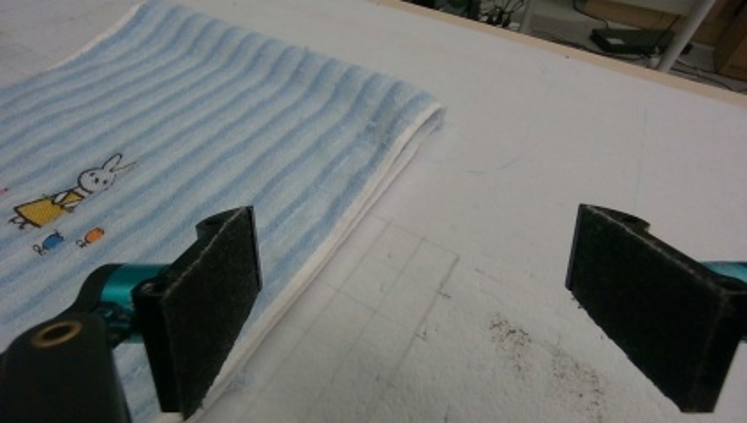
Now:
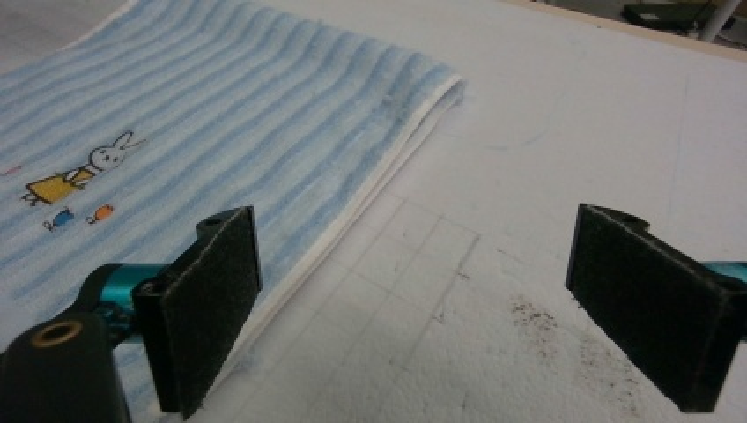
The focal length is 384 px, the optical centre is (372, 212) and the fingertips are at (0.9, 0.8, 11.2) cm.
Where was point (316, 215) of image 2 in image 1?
[305, 238]
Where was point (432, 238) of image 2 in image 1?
[415, 259]
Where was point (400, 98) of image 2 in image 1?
[383, 124]
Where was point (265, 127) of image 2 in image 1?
[254, 151]
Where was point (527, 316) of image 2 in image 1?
[504, 332]
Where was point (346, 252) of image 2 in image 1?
[333, 274]
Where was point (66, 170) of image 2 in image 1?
[54, 192]
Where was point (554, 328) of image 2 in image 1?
[528, 344]
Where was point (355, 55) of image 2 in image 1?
[340, 81]
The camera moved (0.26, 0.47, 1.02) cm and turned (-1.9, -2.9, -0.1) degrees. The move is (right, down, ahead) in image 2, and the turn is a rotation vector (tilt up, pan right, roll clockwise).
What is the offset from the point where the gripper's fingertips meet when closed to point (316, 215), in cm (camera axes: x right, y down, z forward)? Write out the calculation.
Match in image 1: (305, 238)
Lens distortion: small, but the shift is too small to rely on once the turn is undone
Estimated depth ≈ 18.5 cm
Right of the camera = (x − centre x) × depth / focal length = (316 − 372) × 18.5 / 384 = -2.7 cm
Down from the camera = (y − centre y) × depth / focal length = (215 − 212) × 18.5 / 384 = 0.1 cm
Offset = (right, down, depth) − fingertips = (-2.7, 0.1, 18.5) − (0.9, 0.8, 11.2) = (-3.6, -0.7, 7.3) cm
Is that point where the fingertips would close? no
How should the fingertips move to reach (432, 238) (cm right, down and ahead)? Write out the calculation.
Match in image 1: (415, 259)
Lens distortion: small
Without the rotation = (415, 259) rotated by (1.9, 2.9, 0.1) degrees = (435, 246)
Disparity in y = 246 − 238 = 8 px, too small to triangulate
Estimated depth ≈ 17.8 cm
Right of the camera = (x − centre x) × depth / focal length = (432 − 372) × 17.8 / 384 = 2.8 cm
Down from the camera = (y − centre y) × depth / focal length = (238 − 212) × 17.8 / 384 = 1.2 cm
Offset = (right, down, depth) − fingertips = (2.8, 1.2, 17.8) − (0.9, 0.8, 11.2) = (1.9, 0.4, 6.6) cm
Is that point where the fingertips would close? no
